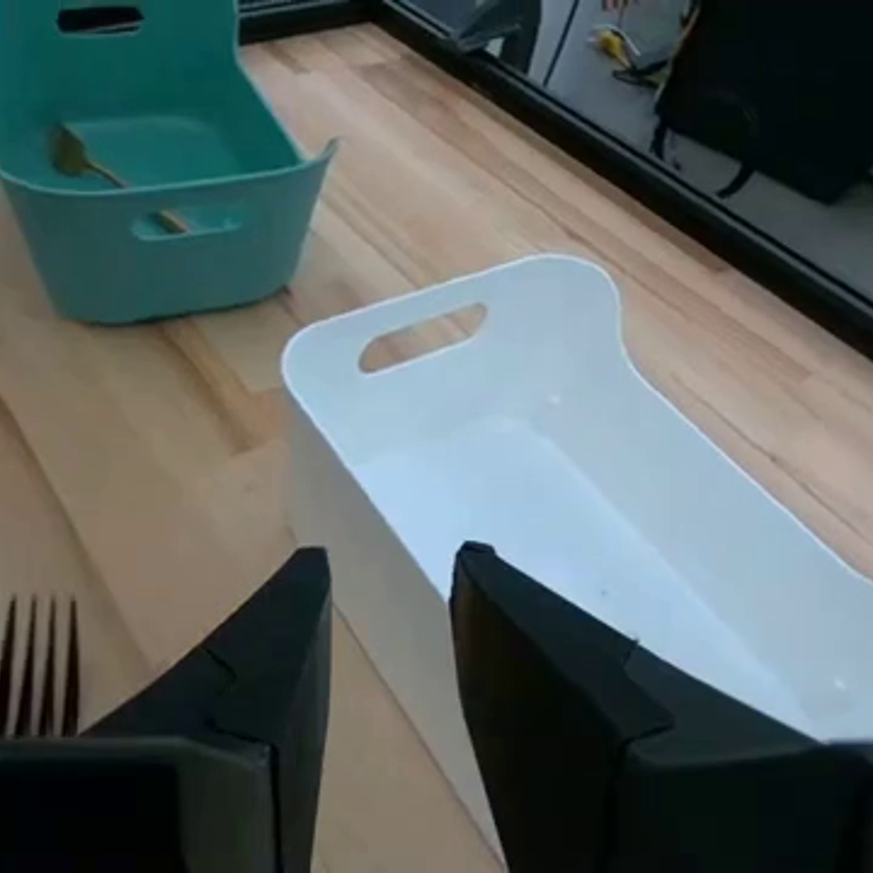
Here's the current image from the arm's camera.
Say the teal bin seen at (144, 86) is blown rightward. Does it drift toward the middle or the edge of the image? Answer in JSON.
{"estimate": "the middle"}
Someone directly behind the camera, looking where it looks, wants to face the teal bin seen at (144, 86). Should they turn right or left? Answer in JSON.
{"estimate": "left"}
